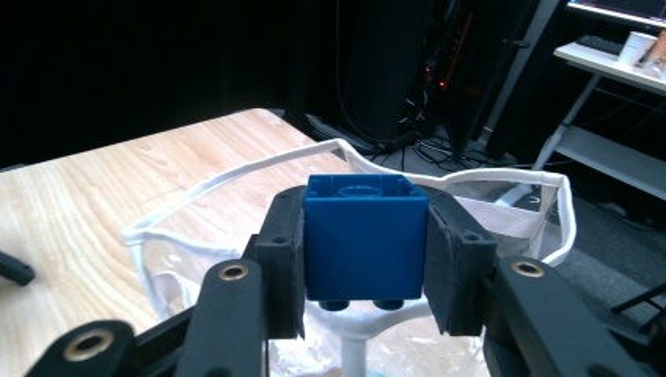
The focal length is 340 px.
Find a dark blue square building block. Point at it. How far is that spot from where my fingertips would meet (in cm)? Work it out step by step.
Where the fingertips would meet: at (359, 208), depth ≈ 11.2 cm
Dark blue square building block: at (366, 208), depth ≈ 8.9 cm
Forward = object depth − fingertip depth = 8.9 − 11.2 = -2.3 cm
Right of the fingertips ≈ 0.0 cm
Down from the fingertips ≈ -0.1 cm
Straight-line distance = √(forward² + right² + down²) = √((-2.3)² + 0.0² + (-0.1)²) = 2.3 cm
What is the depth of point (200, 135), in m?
0.589
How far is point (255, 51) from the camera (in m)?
1.548
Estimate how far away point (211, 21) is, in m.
1.338
